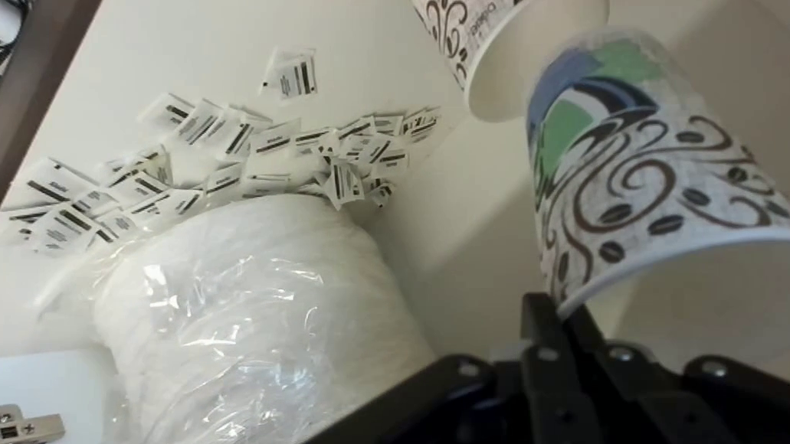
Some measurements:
Operator: Quick check: width of the patterned paper cup located at column 680, row 247?
Robot: 6.8 cm
Operator: How long would the patterned paper cup located at column 680, row 247 be if I held it up to a ruler?
Robot: 12.3 cm
Operator: depth from camera for the patterned paper cup located at column 680, row 247
Robot: 13.2 cm
